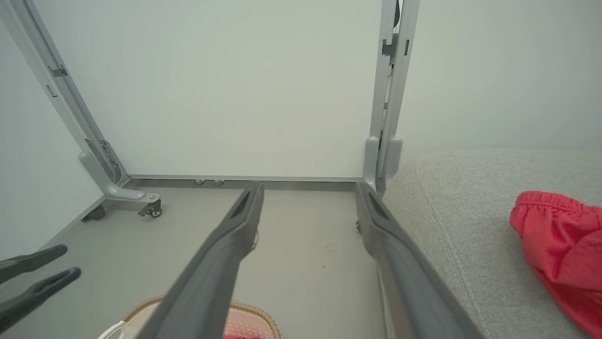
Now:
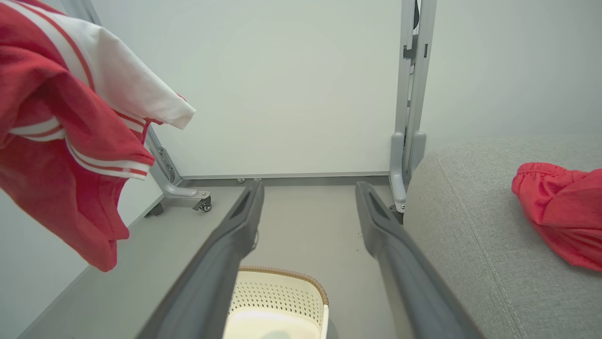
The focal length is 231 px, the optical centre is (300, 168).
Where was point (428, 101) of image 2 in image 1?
[406, 104]
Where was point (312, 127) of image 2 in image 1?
[280, 126]
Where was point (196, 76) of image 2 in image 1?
[143, 58]
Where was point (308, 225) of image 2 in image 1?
[271, 236]
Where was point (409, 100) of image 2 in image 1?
[386, 103]
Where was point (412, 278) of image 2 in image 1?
on the gripper
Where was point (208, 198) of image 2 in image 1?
[157, 202]
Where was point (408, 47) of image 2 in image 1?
[388, 42]
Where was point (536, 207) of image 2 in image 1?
[549, 256]
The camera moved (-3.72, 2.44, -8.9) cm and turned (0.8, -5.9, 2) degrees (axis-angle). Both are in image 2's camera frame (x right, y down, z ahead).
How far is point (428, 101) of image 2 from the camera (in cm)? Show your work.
Match in image 1: (406, 104)
Lens distortion: small
With the camera's turn undone = (406, 104) rotated by (-0.8, 5.9, -2) degrees = (433, 100)
Disparity in x = 433 − 428 = 5 px, too small to triangulate
Depth ≈ 71.1 cm
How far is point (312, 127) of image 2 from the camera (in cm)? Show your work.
Match in image 1: (280, 126)
Lens distortion: small
With the camera's turn undone = (280, 126) rotated by (-0.8, 5.9, -2) degrees = (302, 130)
Disparity in x = 302 − 312 = -10 px
Pixels from centre = 302 − 300 = 2 px
Depth = (focal length × move right − pixels from centre × move ahead) / disparity = (231 × (-3.72) − 2 × (-8.9)) / (-10) = (-859.32 − (-17.8)) / (-10) = -841.52 / (-10) = 84.2 cm
